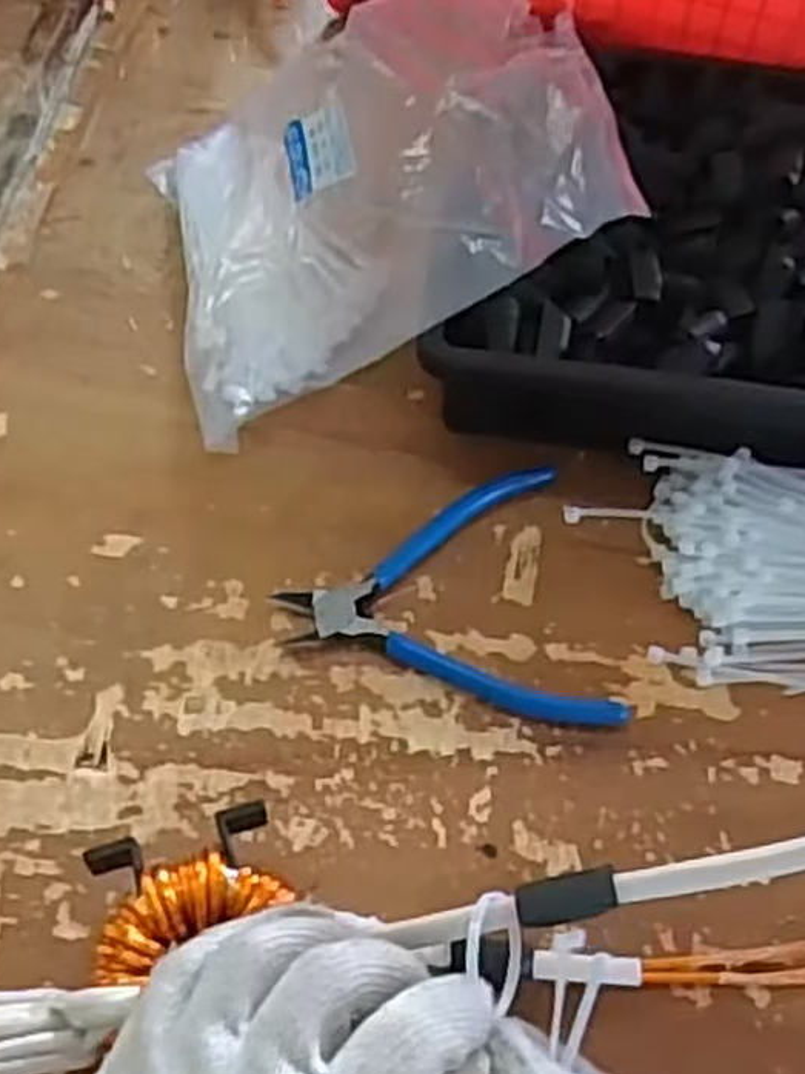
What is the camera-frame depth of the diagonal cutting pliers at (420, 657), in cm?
48.5
